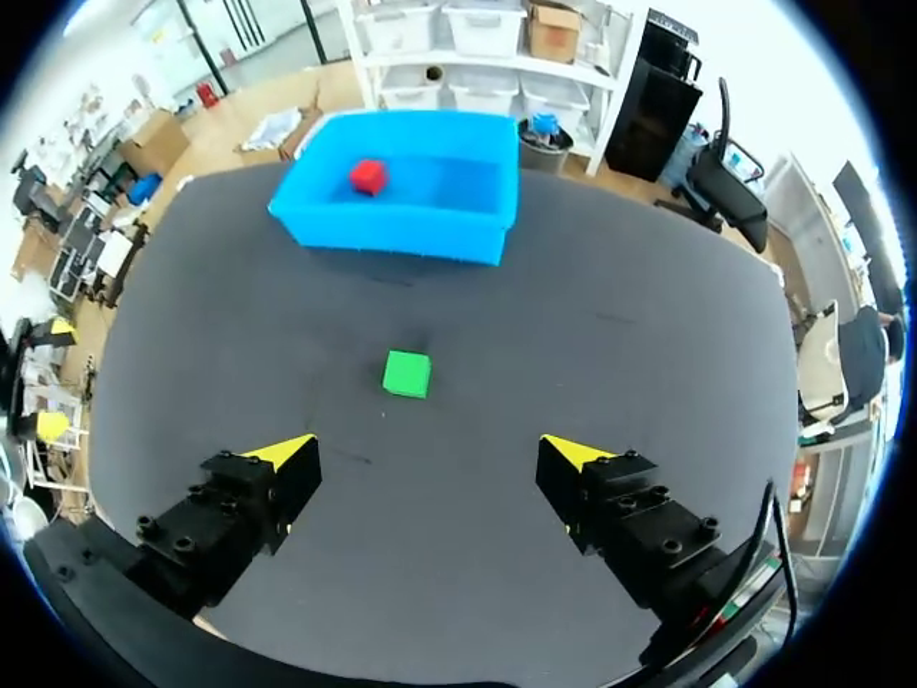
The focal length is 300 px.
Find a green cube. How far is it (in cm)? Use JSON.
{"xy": [406, 376], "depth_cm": 21.7}
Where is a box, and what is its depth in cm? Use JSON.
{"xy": [394, 230], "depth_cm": 25.1}
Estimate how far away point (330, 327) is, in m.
0.266
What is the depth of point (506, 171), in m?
0.230
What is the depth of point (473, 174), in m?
0.316
